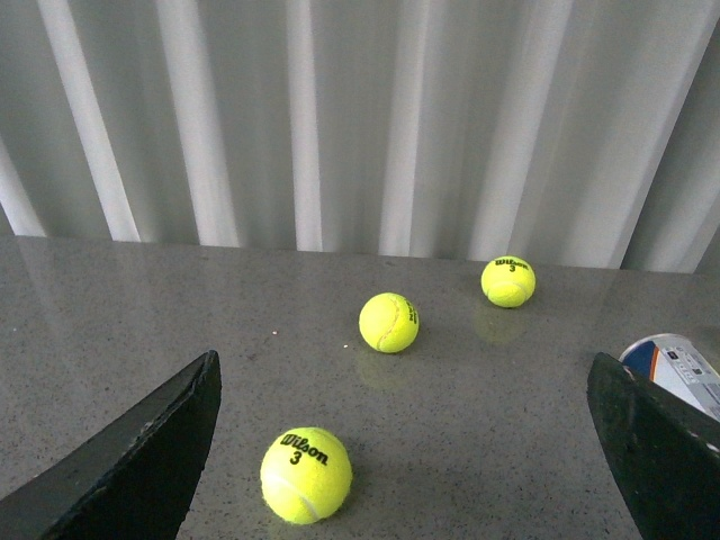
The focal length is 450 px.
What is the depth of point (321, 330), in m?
0.546
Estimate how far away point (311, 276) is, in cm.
65.8
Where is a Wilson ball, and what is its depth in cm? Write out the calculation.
Location: (305, 476)
Edge pixels: (260, 475), (352, 475)
Size in pixels = 352 - 260 = 92 px
Physical size ≈ 6.9 cm
Depth = focal length · physical size / size in pixels = 450 · 6.9 / 92 = 33.8 cm
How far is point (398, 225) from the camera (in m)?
0.693
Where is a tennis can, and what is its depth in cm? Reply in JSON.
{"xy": [675, 365], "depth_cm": 38.5}
